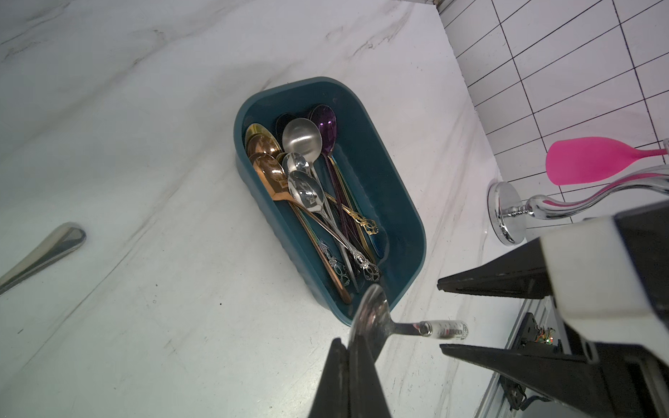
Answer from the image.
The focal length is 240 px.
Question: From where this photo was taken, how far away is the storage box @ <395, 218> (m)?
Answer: Depth: 0.322 meters.

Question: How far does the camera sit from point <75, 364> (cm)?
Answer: 18.2 centimeters from the camera.

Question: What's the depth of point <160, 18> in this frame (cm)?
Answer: 25.4 centimeters, roughly.

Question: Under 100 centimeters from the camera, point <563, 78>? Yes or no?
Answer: Yes.

